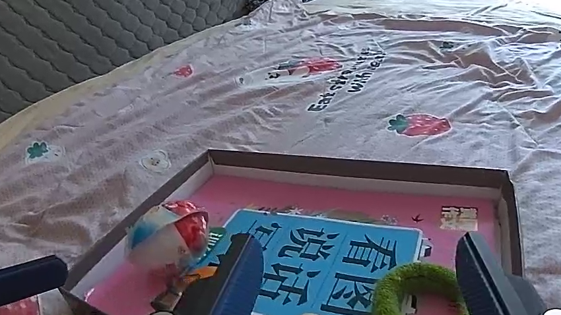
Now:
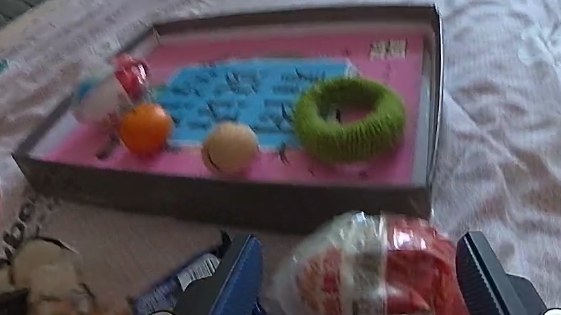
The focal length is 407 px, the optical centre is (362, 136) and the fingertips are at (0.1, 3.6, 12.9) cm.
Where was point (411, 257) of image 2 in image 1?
out of view
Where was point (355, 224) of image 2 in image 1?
out of view
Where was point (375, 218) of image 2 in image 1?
out of view
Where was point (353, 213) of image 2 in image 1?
out of view
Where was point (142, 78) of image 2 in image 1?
[203, 228]
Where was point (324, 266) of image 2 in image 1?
out of view
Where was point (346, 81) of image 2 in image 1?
[423, 267]
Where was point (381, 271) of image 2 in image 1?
out of view
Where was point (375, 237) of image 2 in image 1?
out of view
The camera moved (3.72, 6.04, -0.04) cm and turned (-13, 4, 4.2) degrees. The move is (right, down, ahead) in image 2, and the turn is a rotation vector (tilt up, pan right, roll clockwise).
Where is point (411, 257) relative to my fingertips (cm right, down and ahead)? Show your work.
In image 1: out of view, so can't triangulate
Estimated depth ≈ 13.3 cm
Right of the camera ≈ 1.7 cm
Down from the camera ≈ 4.1 cm
Offset = (right, down, depth) − fingertips = (1.7, 4.1, 13.3) − (0.1, 3.6, 12.9) = (1.6, 0.5, 0.4) cm
Between the fingers? yes
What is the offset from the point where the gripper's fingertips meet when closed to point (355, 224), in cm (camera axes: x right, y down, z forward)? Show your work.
In image 1: out of view, so can't triangulate
Estimated depth ≈ 14.5 cm
Right of the camera = (x − centre x) × depth / focal length = (355 − 362) × 14.5 / 407 = -0.2 cm
Down from the camera = (y − centre y) × depth / focal length = (224 − 136) × 14.5 / 407 = 3.1 cm
Offset = (right, down, depth) − fingertips = (-0.2, 3.1, 14.5) − (0.1, 3.6, 12.9) = (-0.3, -0.5, 1.6) cm
Between the fingers? no
